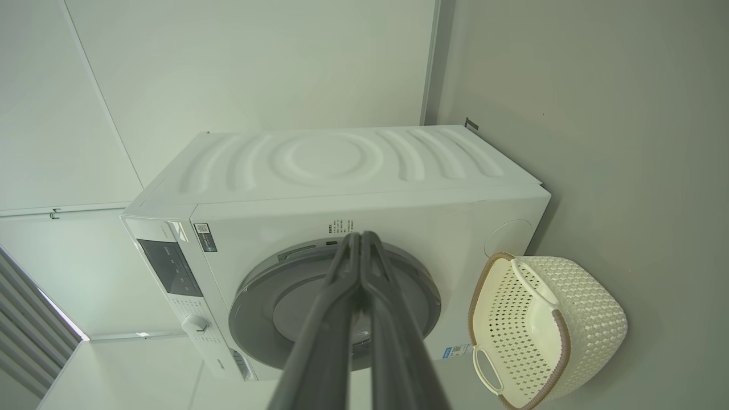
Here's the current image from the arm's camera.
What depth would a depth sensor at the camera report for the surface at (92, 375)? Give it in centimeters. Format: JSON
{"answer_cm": 122.7}
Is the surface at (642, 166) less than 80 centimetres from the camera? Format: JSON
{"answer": true}
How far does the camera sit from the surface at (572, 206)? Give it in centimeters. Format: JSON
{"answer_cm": 51.8}
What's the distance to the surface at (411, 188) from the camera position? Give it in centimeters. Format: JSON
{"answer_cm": 54.9}
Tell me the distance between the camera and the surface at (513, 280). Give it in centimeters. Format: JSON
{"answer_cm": 59.2}
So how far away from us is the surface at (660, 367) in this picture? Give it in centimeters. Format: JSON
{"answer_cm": 37.0}
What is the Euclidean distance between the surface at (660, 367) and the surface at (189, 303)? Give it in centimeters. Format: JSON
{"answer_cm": 83.9}
